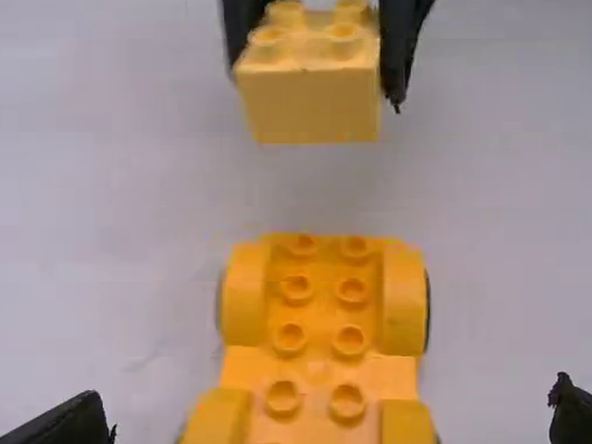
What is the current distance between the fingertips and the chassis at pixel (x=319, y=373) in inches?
0.9
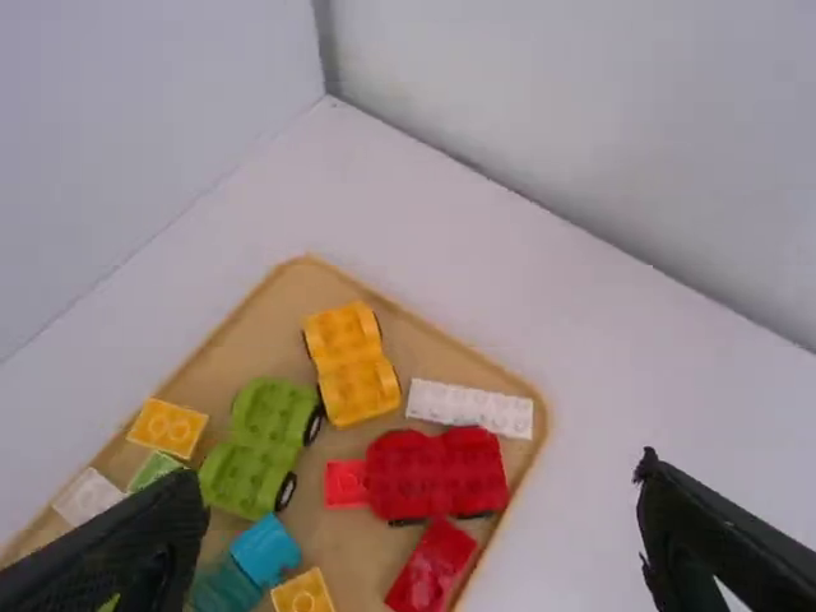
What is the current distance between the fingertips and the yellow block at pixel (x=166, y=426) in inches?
12.5
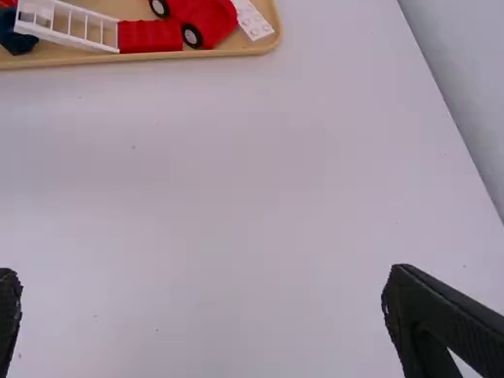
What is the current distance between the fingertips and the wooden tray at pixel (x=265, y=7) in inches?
16.3
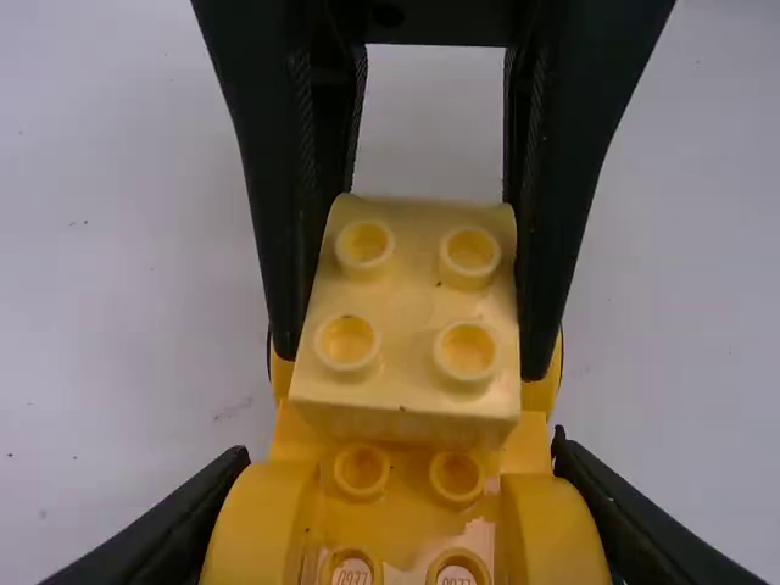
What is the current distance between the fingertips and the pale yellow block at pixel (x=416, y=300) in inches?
1.5
